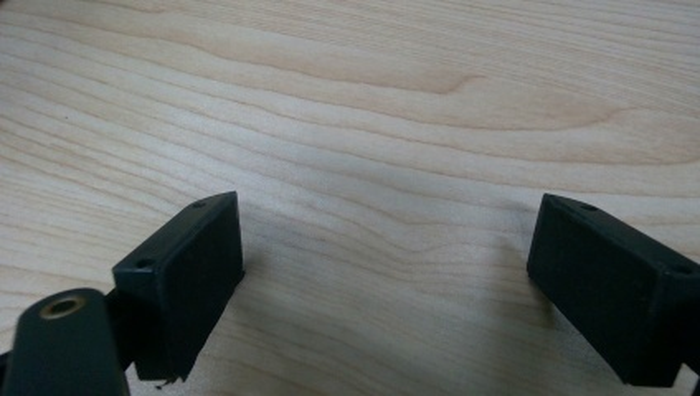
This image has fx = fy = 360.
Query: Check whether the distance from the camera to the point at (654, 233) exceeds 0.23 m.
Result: No.
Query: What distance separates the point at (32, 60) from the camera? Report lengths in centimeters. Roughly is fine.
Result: 14
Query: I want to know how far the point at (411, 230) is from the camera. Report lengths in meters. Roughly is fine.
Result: 0.11
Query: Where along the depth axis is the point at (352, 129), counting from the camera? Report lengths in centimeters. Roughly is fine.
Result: 12
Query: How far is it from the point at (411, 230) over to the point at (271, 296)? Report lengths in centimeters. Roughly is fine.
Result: 4
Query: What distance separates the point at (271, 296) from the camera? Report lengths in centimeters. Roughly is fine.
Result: 10
